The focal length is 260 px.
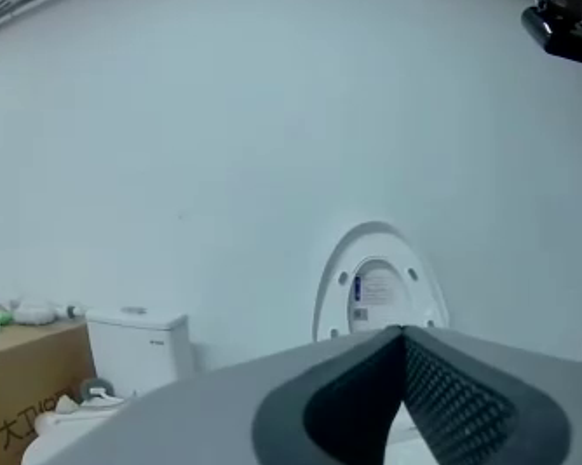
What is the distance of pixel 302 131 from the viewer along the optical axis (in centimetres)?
97.8

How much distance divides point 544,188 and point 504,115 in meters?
0.41

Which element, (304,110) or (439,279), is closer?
(439,279)

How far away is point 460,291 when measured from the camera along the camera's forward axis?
864 mm

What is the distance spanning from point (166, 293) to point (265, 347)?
1.366 ft

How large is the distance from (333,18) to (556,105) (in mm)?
1254

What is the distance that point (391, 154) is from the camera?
920 millimetres

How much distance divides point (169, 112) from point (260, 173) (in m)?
0.49

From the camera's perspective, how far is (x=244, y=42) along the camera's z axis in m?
1.04

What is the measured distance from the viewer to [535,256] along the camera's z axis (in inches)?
31.81

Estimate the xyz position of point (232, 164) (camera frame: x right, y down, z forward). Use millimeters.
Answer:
(-224, -247, 1015)

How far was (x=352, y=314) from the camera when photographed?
827 mm

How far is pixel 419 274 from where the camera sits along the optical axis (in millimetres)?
775

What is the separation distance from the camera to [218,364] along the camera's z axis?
1000 mm

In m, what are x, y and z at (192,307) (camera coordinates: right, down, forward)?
(-0.368, 0.273, 1.021)

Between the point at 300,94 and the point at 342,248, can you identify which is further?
the point at 300,94

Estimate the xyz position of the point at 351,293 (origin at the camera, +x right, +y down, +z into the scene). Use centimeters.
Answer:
(18.1, 19.6, 82.5)

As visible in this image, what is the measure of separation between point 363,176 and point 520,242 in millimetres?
740

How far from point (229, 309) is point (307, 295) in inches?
11.34

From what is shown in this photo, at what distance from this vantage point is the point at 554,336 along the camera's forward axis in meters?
0.78
